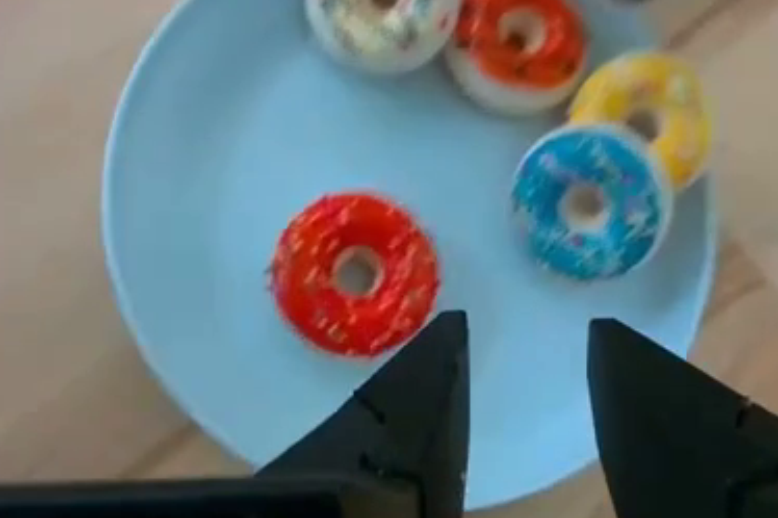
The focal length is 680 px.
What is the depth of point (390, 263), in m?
0.196
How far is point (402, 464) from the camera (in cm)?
6.0
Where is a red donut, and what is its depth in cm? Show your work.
Location: (352, 240)
Edges: (319, 346), (391, 203)
Span in the image = √((391 − 319)² + (346 − 203)²) = 160 px
Physical span ≈ 4.6 cm
Depth = focal length × physical span / span in the image = 680 × 4.6 / 160 = 19.5 cm
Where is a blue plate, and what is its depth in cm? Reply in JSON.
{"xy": [258, 127], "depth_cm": 21.5}
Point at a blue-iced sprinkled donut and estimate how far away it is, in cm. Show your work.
Location: (591, 192)
Edges: (545, 135), (633, 267)
Span in the image = √((633 − 545)² + (267 − 135)²) = 159 px
Physical span ≈ 4.9 cm
Depth = focal length × physical span / span in the image = 680 × 4.9 / 159 = 21.0 cm
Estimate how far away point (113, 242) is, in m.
0.183
